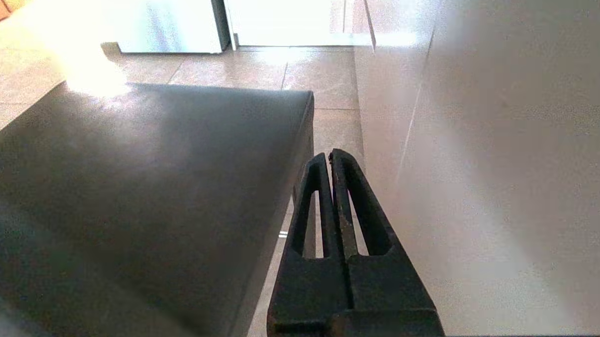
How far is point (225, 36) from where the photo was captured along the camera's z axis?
71.54 inches

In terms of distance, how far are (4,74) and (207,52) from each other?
108.2cm

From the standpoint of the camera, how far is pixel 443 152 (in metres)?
0.296

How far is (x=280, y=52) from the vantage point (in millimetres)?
1869

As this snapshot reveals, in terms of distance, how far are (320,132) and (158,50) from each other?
118.0 cm

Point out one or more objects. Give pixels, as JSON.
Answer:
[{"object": "seat", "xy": [152, 191]}]

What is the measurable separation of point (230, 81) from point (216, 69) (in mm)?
161

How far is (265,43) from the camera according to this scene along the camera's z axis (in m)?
1.865

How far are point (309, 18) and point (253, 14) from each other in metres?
0.308

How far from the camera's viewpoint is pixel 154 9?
168.2 cm

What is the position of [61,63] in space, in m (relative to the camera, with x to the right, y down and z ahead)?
(-1.351, -0.592, 1.807)

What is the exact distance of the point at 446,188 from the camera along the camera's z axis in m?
0.287

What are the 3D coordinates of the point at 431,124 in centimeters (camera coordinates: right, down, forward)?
(14.2, -4.8, 33.9)

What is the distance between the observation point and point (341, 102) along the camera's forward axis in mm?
1457

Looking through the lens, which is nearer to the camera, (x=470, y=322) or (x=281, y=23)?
(x=470, y=322)

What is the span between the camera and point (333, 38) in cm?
179.5

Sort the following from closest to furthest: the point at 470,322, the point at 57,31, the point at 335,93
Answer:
the point at 470,322, the point at 335,93, the point at 57,31

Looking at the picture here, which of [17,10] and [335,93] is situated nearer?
[335,93]
